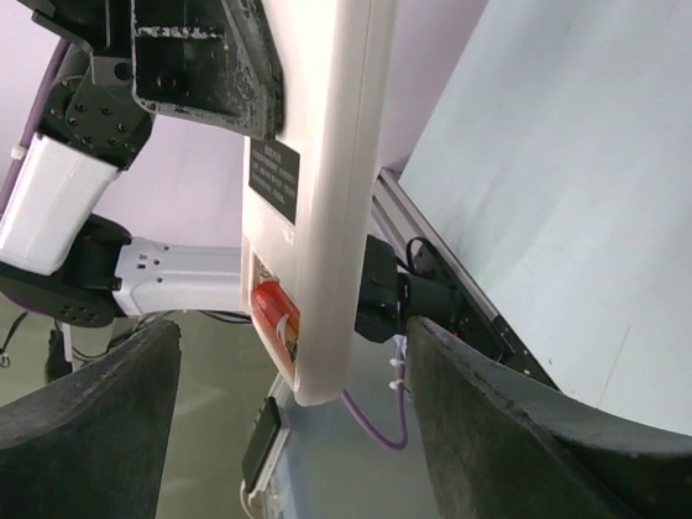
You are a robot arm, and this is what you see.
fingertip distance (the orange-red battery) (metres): 0.01
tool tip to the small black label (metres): 0.05
